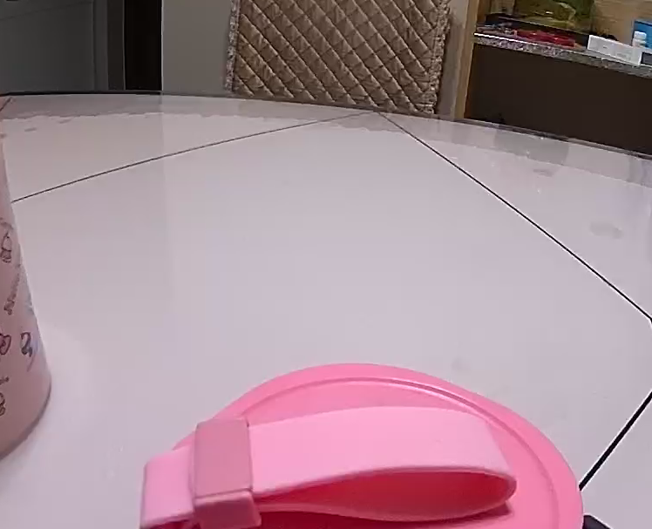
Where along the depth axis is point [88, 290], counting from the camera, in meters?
Around 0.289 m.

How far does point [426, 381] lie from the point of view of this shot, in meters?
Depth: 0.164 m.

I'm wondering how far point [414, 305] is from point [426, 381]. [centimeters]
Straight line: 12.2 cm.

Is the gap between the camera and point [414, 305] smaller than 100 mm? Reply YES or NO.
NO

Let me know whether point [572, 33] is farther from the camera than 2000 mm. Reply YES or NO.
NO

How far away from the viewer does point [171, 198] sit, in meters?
0.395 m.

